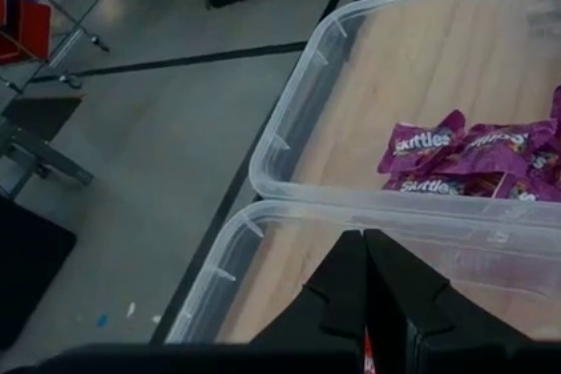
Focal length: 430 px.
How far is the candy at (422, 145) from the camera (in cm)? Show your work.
Physical size ~ 7.1 cm
Endpoints: (385, 154), (461, 136)
Apparent size = sqrt((461 - 385)**2 + (154 - 136)**2) = 78 px
Depth = focal length * physical size / apparent size = 430 * 7.1 / 78 = 39.1 cm
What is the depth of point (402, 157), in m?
0.396
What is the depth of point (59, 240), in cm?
215.1
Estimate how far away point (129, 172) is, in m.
2.334
